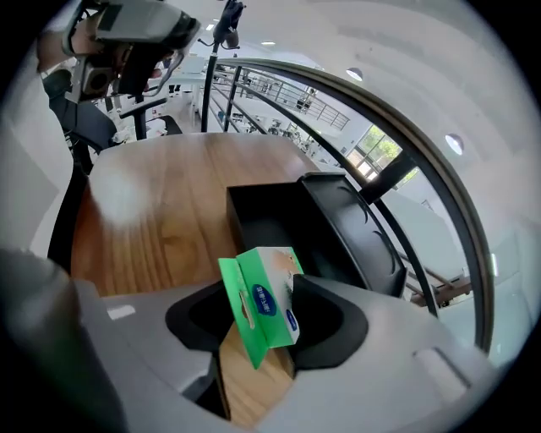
**Question:** What's the camera depth reading for the container located at (278, 222)?
**Answer:** 215 mm

**Question:** Who is nearer to the camera, the point at (330, 221) or the point at (214, 189)?
**Answer:** the point at (330, 221)

**Question:** the depth at the point at (160, 169)?
**Answer:** 193 mm

